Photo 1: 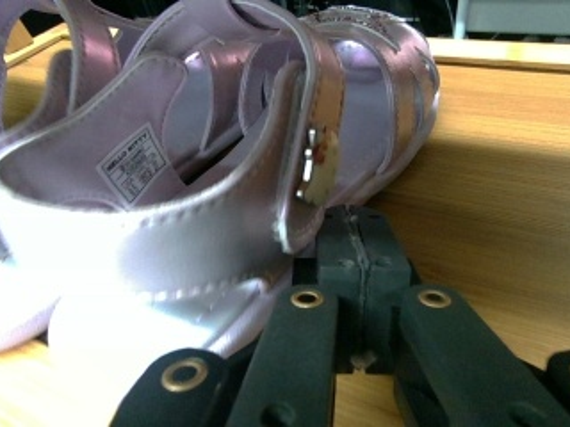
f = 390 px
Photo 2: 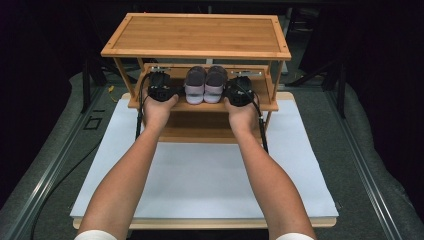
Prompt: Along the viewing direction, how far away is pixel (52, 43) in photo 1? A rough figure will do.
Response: 301 millimeters.

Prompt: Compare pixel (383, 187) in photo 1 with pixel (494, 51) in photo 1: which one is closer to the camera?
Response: Pixel (383, 187) in photo 1.

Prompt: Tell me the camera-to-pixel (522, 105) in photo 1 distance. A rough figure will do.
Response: 159 millimeters.

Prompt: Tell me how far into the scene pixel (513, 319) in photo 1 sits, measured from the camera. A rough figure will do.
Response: 97 millimeters.

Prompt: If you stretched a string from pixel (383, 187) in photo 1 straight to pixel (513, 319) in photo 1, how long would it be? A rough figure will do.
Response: 61 millimeters.

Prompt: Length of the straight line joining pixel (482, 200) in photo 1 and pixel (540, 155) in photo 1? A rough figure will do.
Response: 34 millimeters.

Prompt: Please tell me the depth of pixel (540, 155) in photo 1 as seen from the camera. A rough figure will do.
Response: 137 millimeters.

